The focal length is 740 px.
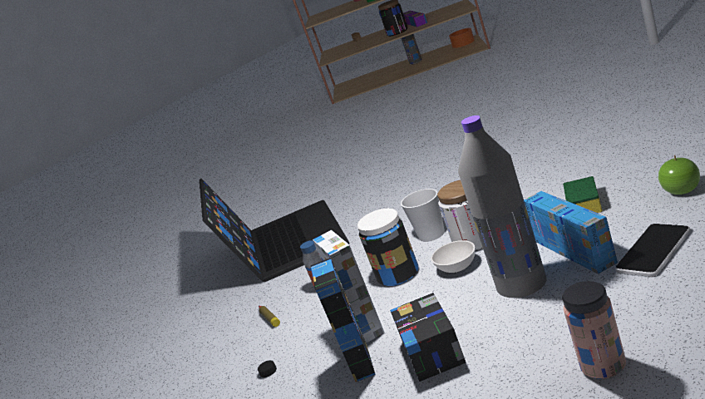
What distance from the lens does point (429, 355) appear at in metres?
1.112

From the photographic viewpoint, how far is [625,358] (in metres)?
0.999

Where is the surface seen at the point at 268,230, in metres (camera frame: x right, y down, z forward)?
(-0.212, 0.079, 1.866)

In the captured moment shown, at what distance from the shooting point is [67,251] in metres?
2.347

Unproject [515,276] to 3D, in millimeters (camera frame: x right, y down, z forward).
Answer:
(269, 127, 1218)

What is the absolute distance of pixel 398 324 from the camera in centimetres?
116.4

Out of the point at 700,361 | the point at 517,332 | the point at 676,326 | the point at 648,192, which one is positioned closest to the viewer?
the point at 700,361

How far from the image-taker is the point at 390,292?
55.16 inches

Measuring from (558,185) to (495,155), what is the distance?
0.456 metres

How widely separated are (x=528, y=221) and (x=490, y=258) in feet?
0.284

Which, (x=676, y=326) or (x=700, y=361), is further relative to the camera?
(x=676, y=326)

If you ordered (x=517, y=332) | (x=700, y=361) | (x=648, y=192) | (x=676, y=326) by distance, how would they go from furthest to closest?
1. (x=648, y=192)
2. (x=517, y=332)
3. (x=676, y=326)
4. (x=700, y=361)

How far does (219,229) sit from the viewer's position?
1.595m

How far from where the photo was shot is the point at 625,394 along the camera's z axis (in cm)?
95.3

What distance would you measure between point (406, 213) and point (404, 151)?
588 millimetres

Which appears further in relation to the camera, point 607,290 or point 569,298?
point 607,290

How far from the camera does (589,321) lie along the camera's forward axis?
3.120 ft

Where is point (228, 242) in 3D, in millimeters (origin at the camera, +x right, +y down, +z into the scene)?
(-267, 92, 1584)

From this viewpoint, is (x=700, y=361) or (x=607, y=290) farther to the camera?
(x=607, y=290)

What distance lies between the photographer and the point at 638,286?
3.768 ft

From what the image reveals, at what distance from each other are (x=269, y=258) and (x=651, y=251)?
0.847 metres

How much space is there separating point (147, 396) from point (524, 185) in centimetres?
88.8

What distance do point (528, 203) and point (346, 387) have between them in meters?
0.467
